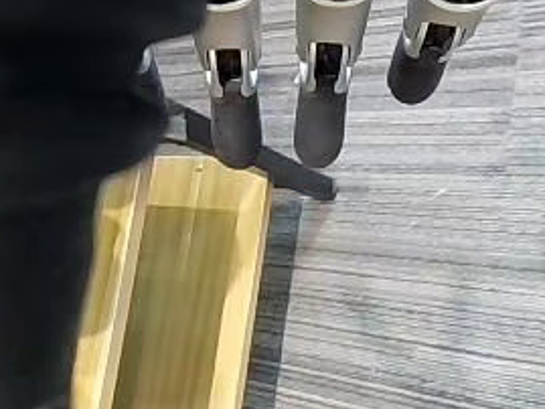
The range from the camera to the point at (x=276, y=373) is 67.6 cm.
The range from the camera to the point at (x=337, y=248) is 65.7 cm.
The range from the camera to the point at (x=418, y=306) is 60.0 cm.
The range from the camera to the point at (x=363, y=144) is 65.9 cm.
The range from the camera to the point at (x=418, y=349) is 59.5 cm.
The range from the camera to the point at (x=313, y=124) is 16.1 cm.
